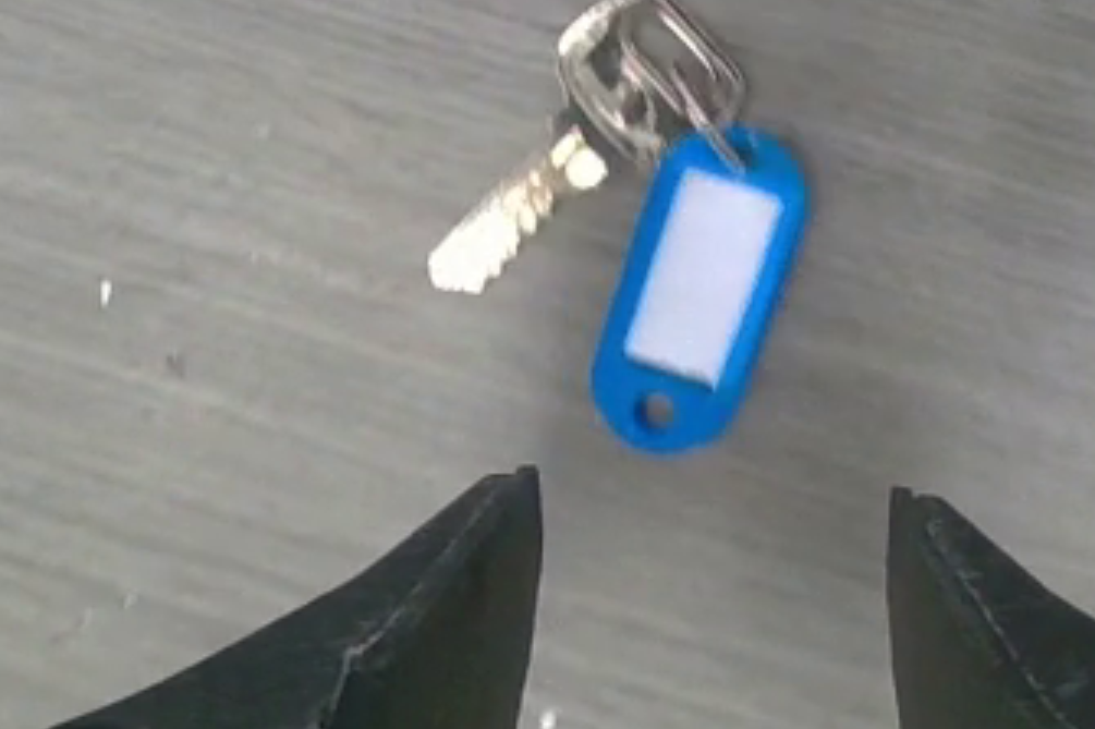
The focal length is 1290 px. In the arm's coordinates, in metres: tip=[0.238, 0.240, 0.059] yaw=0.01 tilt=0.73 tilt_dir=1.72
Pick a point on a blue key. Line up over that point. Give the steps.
Blue key: pixel (714, 246)
Spot straight below the gripper: (746, 448)
Error right in the image ≈ -0.005 m
Error up in the image ≈ 0.030 m
Image right, in the arm's axes = (cos(yaw), sin(yaw)) = (cos(0.01), sin(0.01)) = (1.000, 0.010)
Image up, in the arm's axes = (-sin(yaw), cos(yaw)) = (-0.010, 1.000)
Move = error right × image right + error up × image up = -0.005 × (1.000, 0.010) + 0.030 × (-0.010, 1.000) = (-0.005, 0.030) m
Goal = tip + move = (0.238, 0.240) + (-0.005, 0.030) = (0.233, 0.270) m
Length of the move = √((-0.005)² + 0.030²) = 0.030 m
Lined up before moving (within 0.02 m)? 0.030 ≥ 0.02, so no
